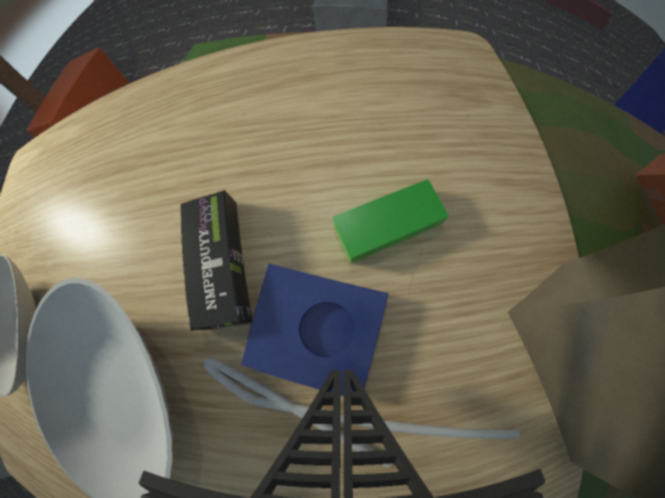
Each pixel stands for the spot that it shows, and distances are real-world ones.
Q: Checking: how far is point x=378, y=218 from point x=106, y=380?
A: 20.1 centimetres
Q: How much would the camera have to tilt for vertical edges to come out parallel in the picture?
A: 75°
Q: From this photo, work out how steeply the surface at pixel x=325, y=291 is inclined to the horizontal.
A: 0°
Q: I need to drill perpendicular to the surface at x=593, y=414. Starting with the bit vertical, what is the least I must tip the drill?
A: 90°
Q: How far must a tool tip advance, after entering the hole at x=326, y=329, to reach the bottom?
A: 0.5 centimetres
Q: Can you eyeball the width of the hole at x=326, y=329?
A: 2.7 centimetres
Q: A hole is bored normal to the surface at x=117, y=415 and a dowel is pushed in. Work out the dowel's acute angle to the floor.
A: 90°
